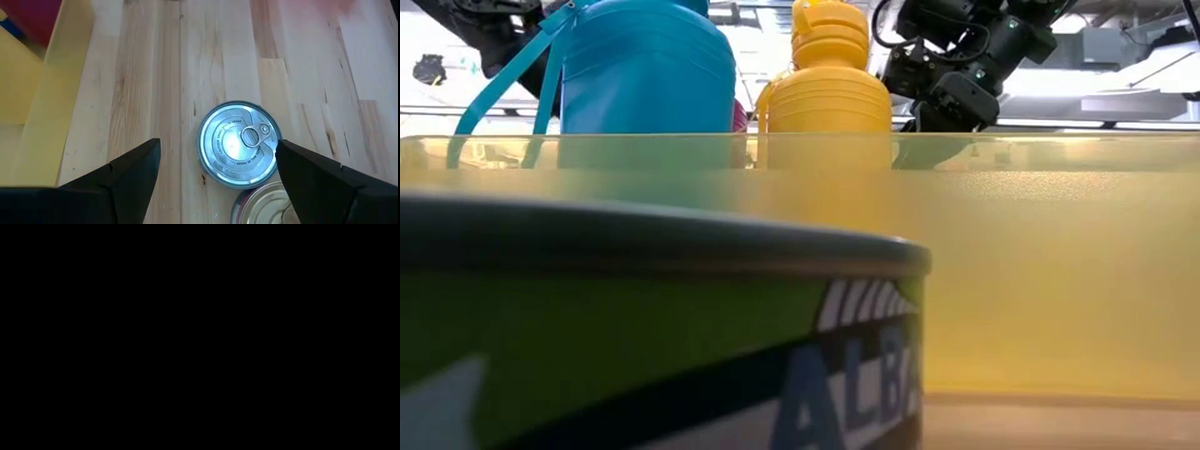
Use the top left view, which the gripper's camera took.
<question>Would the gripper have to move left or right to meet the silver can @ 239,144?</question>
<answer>right</answer>
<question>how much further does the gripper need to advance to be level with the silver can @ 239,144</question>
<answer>7.7cm</answer>
